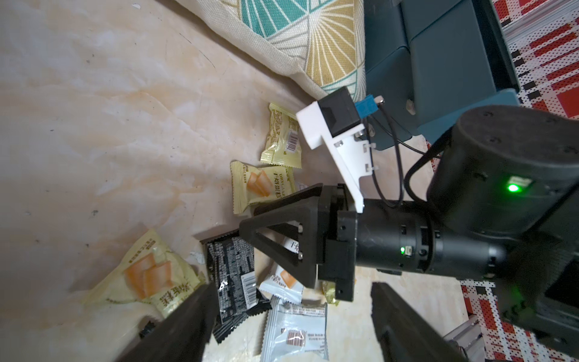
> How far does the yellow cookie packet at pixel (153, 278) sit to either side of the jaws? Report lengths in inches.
Just about 3.9 in to the left.
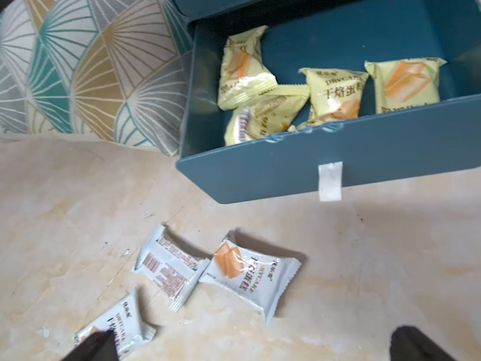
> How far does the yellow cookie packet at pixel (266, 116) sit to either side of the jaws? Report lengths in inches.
Just about 0.4 in to the right.
